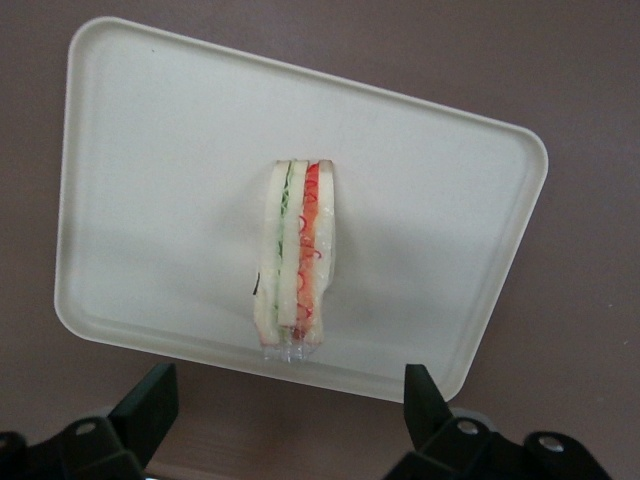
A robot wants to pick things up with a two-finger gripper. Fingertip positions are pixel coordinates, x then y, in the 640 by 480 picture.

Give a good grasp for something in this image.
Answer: [[246, 252], [345, 261]]

